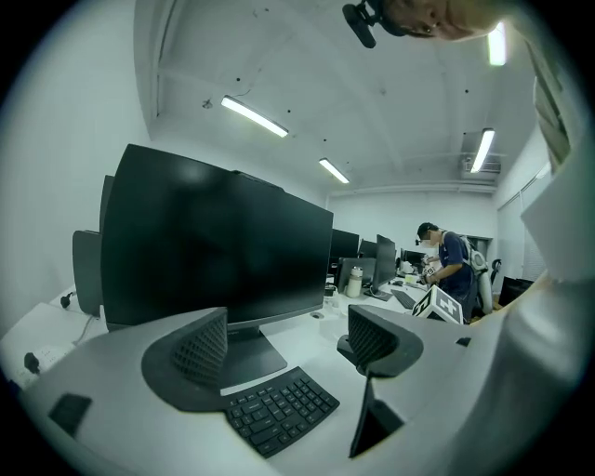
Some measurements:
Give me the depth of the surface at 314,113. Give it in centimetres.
approx. 212.9 centimetres
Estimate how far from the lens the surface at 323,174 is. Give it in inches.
approx. 169.6 inches
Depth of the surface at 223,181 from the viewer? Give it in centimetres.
approx. 23.8 centimetres
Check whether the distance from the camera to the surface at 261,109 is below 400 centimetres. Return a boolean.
true
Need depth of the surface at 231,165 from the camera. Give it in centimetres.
approx. 286.3 centimetres
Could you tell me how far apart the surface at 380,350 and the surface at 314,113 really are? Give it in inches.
approx. 126.0 inches
